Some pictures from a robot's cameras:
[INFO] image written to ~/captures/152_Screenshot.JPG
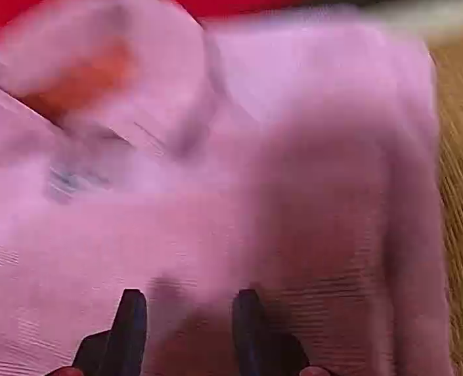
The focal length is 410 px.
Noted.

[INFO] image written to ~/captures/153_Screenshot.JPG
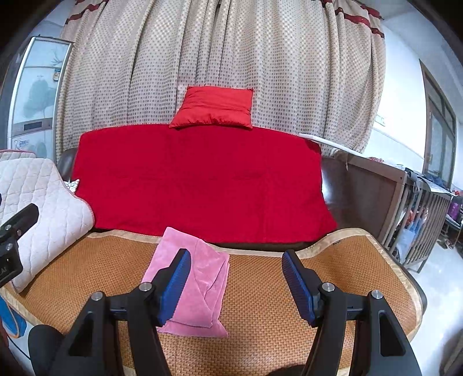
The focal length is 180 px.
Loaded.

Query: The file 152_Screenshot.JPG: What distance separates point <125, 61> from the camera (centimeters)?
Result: approximately 19.7cm
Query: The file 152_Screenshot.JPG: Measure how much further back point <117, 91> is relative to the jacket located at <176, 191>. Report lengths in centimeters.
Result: approximately 3.9cm
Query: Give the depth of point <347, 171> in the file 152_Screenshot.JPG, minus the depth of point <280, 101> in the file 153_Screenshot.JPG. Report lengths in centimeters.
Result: -77.7cm
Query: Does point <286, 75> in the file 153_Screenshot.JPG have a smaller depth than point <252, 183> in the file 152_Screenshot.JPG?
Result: no
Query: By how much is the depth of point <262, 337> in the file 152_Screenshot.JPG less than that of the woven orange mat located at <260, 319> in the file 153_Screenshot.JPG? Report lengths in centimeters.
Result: 27.7cm
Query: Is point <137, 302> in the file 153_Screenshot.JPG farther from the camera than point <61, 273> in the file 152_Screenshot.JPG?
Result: no
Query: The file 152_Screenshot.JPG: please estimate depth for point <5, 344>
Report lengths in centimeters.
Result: approximately 12.6cm
